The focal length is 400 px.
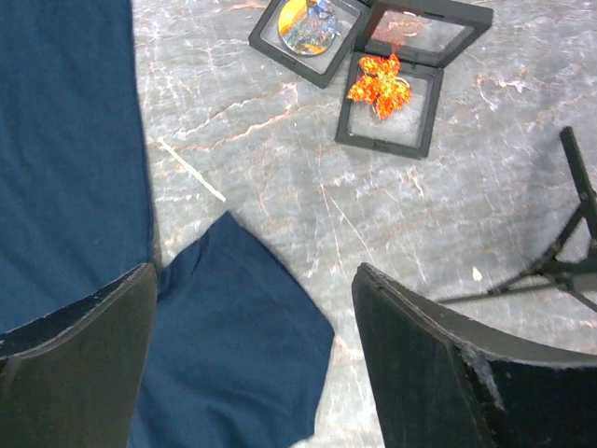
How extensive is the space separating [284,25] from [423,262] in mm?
206

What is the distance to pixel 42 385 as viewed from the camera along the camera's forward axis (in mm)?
66

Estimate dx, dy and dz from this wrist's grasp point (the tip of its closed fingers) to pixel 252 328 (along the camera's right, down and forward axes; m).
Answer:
(-0.019, 0.061, 0.154)

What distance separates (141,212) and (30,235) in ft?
0.287

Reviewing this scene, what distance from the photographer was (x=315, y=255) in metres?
0.309

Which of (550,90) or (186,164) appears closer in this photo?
(186,164)

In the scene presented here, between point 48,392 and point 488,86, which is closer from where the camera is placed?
point 48,392

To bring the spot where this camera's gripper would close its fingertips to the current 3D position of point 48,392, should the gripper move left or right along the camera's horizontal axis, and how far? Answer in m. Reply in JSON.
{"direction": "left", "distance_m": 0.028}

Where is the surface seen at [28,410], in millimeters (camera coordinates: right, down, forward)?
(-44, 31, 62)

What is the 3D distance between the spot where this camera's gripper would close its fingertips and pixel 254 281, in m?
0.154

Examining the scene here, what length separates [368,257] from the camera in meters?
0.313

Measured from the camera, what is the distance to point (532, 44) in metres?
0.329

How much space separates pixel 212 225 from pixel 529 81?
0.268 m

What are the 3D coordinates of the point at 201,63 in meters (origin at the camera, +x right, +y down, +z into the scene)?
(-0.075, -0.124, 0.305)

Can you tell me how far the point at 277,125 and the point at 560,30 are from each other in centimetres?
23.1

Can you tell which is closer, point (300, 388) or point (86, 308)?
point (86, 308)

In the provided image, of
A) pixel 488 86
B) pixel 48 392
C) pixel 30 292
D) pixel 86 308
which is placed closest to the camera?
pixel 48 392

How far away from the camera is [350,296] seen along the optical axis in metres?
0.311

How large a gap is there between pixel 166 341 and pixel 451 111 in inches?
11.00

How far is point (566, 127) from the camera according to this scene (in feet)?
1.059

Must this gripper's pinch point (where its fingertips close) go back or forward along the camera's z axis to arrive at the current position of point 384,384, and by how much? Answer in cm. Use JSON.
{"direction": "back", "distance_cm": 3.5}

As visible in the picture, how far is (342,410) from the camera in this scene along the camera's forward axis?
30.9 centimetres

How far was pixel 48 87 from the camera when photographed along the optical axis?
292mm

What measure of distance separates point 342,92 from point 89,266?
0.771 feet

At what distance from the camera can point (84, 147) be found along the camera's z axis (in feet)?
0.962

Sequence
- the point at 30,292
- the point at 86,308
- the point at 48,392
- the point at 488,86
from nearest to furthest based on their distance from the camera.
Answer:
the point at 48,392 → the point at 86,308 → the point at 30,292 → the point at 488,86

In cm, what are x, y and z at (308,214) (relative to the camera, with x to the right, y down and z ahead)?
(0.7, -0.7, 31.0)
